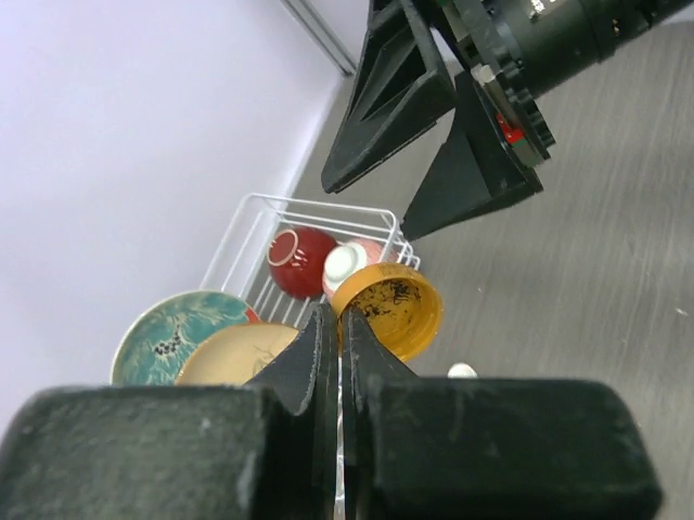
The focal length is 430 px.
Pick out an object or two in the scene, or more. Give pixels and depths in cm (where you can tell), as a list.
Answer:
- small white cap (462,371)
- orange cap (390,309): 16.6 cm

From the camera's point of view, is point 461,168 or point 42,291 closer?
point 461,168

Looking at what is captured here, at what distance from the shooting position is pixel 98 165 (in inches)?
23.34

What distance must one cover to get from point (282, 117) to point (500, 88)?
0.68 metres

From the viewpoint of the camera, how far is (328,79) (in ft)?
2.83

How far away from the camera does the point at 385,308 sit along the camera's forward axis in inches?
6.49

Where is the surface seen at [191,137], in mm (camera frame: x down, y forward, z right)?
(-202, 681, -252)

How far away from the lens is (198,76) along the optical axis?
2.213ft

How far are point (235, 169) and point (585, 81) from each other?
1.791ft

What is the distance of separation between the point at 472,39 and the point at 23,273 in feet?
1.99

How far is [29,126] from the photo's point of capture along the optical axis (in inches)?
20.90

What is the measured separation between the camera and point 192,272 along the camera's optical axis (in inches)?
28.31

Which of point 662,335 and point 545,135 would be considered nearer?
point 545,135

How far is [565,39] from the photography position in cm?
18.7

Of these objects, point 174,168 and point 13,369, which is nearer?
point 13,369

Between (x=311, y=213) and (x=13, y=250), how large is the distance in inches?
16.76

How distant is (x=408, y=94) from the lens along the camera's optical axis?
0.17 m

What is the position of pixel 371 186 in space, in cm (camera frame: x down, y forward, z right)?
(-12.2, 68.7, 3.8)
